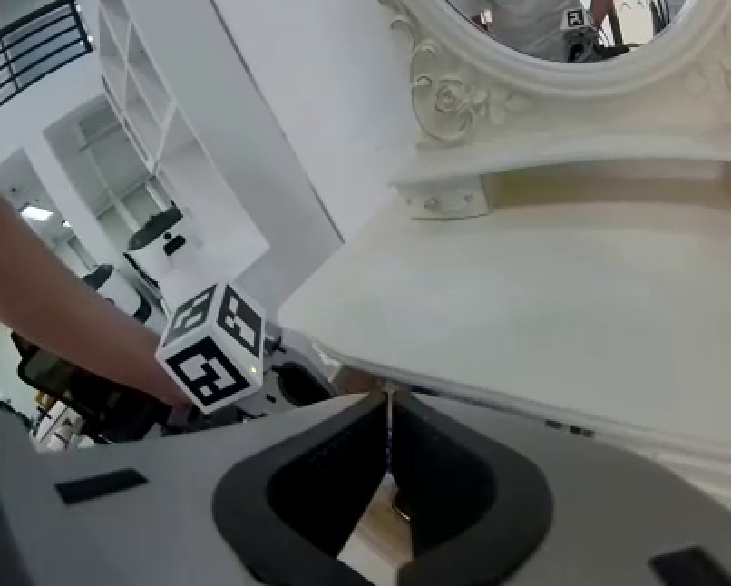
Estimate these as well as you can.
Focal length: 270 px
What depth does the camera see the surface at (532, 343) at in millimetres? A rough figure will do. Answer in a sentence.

I'd estimate 237 millimeters.

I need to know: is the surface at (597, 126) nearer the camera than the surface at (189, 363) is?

No.

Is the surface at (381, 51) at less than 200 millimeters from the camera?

No.

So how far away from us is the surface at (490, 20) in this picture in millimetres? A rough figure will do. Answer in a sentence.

The surface at (490, 20) sits about 280 millimeters away.

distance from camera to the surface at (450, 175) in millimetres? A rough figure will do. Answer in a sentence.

The depth is 395 millimeters.

